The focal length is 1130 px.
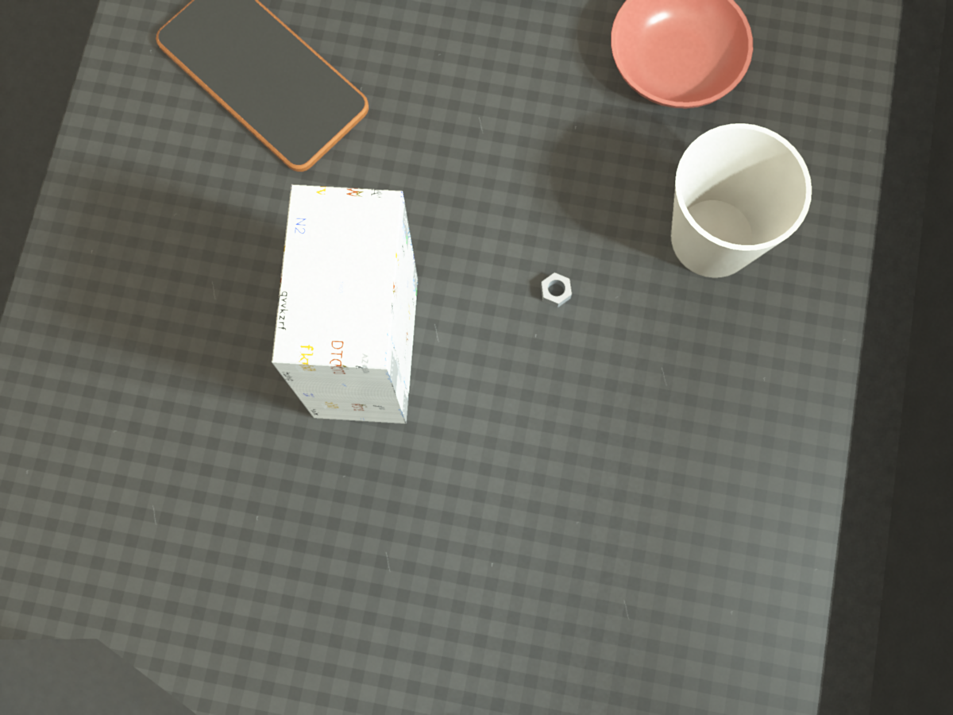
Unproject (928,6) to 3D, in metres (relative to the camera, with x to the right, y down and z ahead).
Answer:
(0.612, -0.475, 1.523)

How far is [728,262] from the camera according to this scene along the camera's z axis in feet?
2.40

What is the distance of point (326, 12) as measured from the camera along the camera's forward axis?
83.7cm

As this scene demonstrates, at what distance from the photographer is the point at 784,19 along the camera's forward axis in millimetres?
835

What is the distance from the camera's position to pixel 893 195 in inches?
57.40

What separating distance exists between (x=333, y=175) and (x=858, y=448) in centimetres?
84.3

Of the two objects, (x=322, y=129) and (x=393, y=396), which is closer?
(x=393, y=396)

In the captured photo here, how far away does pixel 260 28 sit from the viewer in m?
0.82

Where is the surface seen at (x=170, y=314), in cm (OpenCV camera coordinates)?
(-21.3, -3.0, 78.1)

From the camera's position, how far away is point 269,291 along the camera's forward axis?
0.79 meters

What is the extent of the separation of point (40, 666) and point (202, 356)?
0.30m

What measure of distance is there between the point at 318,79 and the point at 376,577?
14.10 inches

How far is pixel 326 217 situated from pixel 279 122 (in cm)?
21.0

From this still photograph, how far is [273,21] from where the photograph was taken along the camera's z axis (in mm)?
826

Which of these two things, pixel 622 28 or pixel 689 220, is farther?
pixel 622 28

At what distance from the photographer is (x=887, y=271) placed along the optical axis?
56.43 inches

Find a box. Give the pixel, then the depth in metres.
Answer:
(347, 303), 0.614 metres

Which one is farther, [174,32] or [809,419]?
[174,32]

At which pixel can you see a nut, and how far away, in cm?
(559,281), 77.9 cm
